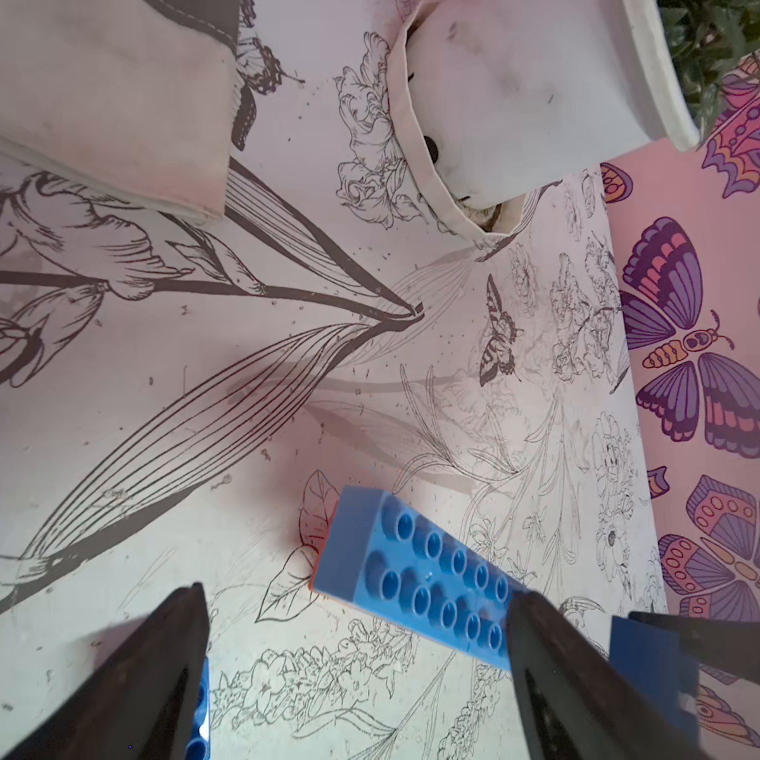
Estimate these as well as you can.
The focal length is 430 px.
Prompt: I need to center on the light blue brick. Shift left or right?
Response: Right.

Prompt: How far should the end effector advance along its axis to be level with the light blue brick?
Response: 0.034 m.

